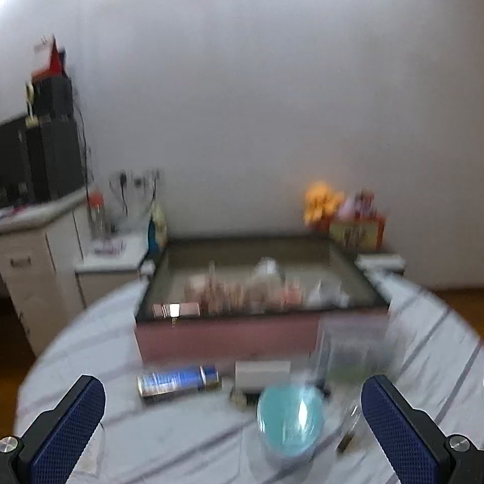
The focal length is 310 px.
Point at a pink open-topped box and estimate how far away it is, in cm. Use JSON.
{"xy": [228, 342], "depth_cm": 31.1}
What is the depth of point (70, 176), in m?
1.189
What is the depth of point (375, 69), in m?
1.100
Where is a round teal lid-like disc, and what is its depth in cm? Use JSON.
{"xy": [291, 418], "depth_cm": 21.0}
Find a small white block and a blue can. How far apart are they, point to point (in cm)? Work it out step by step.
Small white block: pixel (263, 375), depth ≈ 25.5 cm
Blue can: pixel (180, 382), depth ≈ 27.3 cm
Gap in the image plane ≈ 7.5 cm
Depth gap = 27.3 − 25.5 = 1.8 cm
Straight-line distance = √(gap in the image plane² + depth gap²) = √(7.5² + 1.8²) = 7.7 cm
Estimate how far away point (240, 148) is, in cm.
131.6
